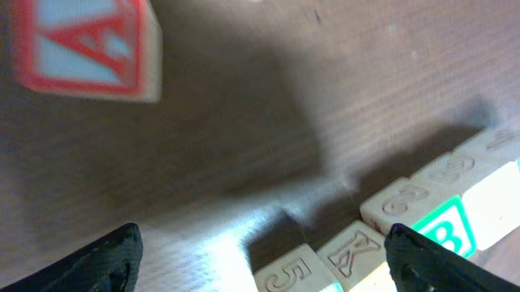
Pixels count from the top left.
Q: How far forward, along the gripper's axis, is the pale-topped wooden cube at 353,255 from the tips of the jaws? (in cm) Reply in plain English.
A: The pale-topped wooden cube at 353,255 lies ahead of the gripper tips, along the gripper axis, by 1.0 cm.
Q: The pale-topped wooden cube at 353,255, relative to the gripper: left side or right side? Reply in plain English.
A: Relative to the end effector, the pale-topped wooden cube at 353,255 falls on the right.
